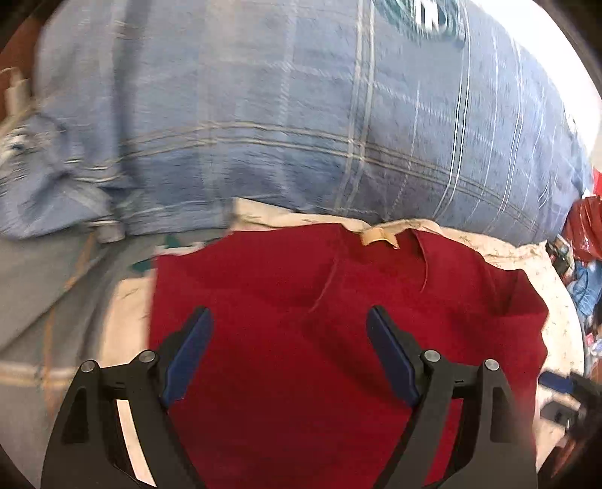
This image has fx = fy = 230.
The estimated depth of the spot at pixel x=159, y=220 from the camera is 10 inches.
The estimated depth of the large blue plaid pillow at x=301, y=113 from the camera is 8 inches.
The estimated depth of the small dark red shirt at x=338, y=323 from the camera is 6 inches.
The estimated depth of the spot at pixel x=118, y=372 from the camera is 2 inches.
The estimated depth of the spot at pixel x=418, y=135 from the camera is 8 inches.
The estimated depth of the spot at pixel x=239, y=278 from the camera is 7 inches.
